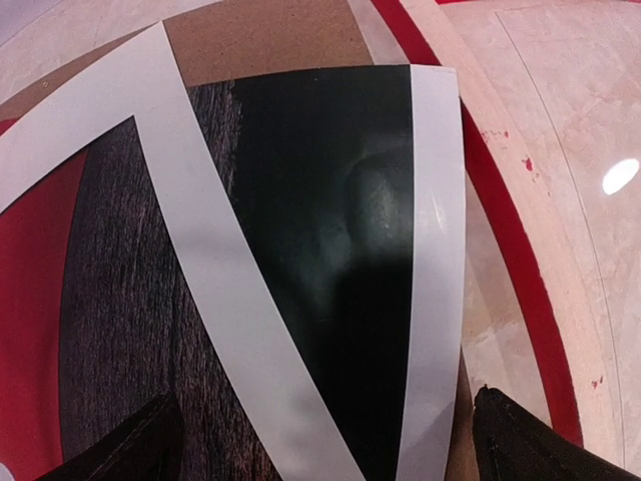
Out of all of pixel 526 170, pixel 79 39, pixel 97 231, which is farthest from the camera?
pixel 79 39

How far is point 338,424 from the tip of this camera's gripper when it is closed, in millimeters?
10

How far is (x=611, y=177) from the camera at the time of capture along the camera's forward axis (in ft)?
0.386

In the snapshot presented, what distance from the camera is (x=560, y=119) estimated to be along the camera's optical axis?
4.89 inches

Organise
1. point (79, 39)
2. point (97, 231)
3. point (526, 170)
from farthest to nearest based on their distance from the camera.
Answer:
1. point (79, 39)
2. point (97, 231)
3. point (526, 170)

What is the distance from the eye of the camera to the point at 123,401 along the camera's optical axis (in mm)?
108

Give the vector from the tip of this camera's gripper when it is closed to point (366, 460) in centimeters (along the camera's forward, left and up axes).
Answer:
(0.3, -1.3, -1.9)

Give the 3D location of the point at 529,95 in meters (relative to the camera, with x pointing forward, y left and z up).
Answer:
(0.127, -0.091, 0.063)

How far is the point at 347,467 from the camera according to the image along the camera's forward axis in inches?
3.86

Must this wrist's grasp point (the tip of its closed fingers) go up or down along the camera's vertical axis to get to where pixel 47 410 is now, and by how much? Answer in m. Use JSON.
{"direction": "down", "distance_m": 0.022}

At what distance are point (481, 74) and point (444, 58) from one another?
15 millimetres

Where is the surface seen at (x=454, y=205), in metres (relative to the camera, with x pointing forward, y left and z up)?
(0.103, -0.041, 0.011)

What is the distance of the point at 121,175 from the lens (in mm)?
125

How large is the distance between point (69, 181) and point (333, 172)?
0.378 ft

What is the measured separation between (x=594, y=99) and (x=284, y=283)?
165 mm

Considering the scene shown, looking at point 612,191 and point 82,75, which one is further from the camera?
point 82,75

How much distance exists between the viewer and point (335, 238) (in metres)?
0.109

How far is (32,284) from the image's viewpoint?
119 millimetres

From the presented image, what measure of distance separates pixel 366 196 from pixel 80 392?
0.432 feet

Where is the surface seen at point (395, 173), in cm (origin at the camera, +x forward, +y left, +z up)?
(10.8, -2.3, 2.1)

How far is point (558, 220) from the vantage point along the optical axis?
0.314ft

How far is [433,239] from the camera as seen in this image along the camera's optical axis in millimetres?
103

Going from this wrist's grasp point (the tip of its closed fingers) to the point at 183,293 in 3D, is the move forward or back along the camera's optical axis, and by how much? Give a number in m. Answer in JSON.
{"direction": "forward", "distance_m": 0.020}

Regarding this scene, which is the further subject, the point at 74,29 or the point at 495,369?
the point at 74,29

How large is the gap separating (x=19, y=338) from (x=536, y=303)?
208 millimetres

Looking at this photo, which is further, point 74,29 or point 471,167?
point 74,29

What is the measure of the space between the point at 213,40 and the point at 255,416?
15.3 cm
